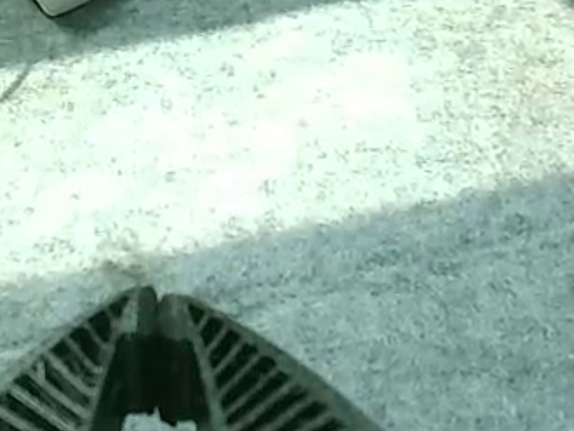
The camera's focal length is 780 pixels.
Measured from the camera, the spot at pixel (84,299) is 21.6 centimetres away.
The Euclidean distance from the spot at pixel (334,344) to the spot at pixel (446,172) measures 7.3 centimetres.
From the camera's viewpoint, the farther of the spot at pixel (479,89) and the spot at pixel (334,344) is the spot at pixel (479,89).
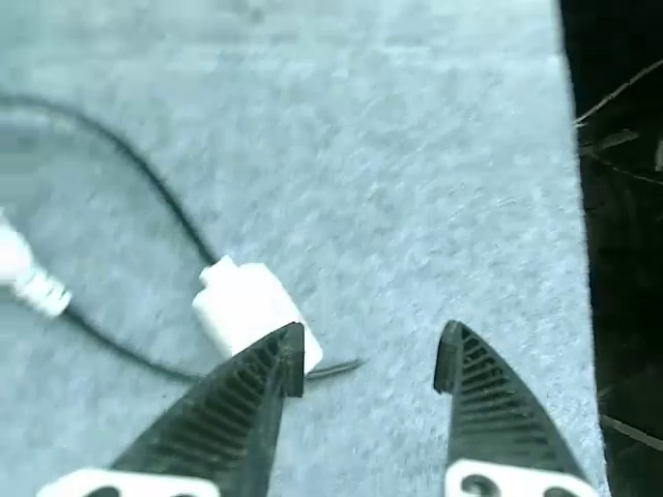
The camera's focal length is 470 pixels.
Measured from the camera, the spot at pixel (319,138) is 21.7 centimetres away.
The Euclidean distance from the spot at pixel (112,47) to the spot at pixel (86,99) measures 2.4 centimetres.
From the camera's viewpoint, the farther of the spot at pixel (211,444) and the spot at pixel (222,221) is the spot at pixel (222,221).
